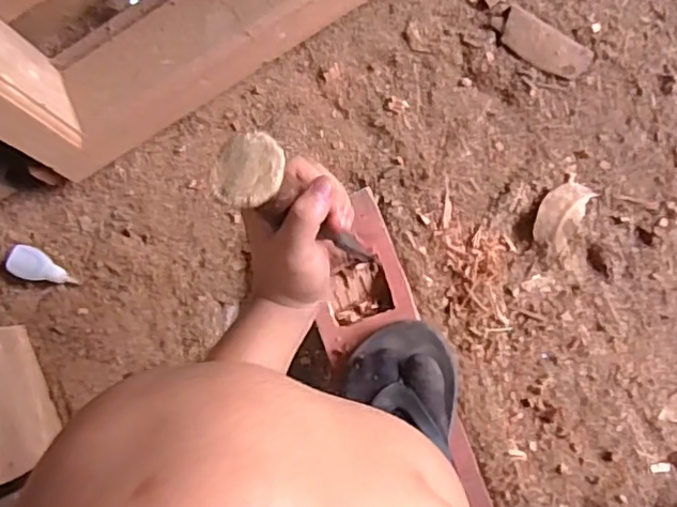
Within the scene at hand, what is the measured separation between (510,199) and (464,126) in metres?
0.087

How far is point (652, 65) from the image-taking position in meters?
0.610

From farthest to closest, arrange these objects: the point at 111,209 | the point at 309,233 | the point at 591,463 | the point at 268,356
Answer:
the point at 111,209, the point at 591,463, the point at 268,356, the point at 309,233

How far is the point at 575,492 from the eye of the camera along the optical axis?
614mm

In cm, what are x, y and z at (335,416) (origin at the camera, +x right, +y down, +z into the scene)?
(-0.1, 5.8, 22.2)

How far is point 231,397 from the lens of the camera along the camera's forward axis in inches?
7.29

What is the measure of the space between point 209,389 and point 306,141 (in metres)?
0.499

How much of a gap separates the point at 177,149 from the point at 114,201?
0.297ft

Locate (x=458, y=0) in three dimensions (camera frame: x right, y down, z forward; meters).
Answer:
(0.121, -0.256, 0.640)

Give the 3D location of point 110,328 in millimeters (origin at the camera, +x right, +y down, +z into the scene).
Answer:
(-249, 82, 678)

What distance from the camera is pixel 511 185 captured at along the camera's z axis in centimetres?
63.3

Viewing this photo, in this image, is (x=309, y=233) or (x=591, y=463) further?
(x=591, y=463)

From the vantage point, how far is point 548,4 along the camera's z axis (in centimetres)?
62.5

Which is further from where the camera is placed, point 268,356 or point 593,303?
point 593,303

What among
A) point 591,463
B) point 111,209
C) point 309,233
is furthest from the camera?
point 111,209

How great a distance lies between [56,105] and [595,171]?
1.717 feet

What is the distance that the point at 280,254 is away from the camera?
40.1cm

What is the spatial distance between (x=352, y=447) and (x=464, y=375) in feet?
1.433

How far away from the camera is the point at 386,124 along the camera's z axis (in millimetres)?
649

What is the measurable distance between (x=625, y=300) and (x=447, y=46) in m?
0.306

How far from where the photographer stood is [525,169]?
2.073ft

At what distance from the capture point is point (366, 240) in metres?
0.606

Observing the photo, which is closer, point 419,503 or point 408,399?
point 419,503
